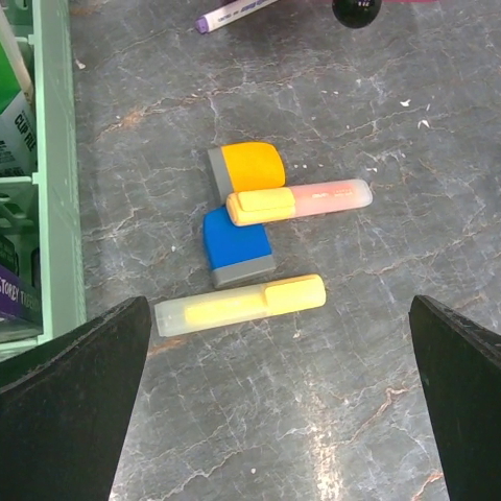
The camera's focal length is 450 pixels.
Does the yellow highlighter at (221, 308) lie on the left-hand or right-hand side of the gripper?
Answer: left
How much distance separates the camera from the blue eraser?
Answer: approximately 30.7 cm
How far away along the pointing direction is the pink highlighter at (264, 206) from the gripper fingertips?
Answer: approximately 13.6 cm
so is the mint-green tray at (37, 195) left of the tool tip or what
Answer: yes
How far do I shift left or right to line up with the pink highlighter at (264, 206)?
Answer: 1.1 cm left
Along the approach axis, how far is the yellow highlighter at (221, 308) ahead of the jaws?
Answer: approximately 8.3 cm
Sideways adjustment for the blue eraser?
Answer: 3.0 cm left
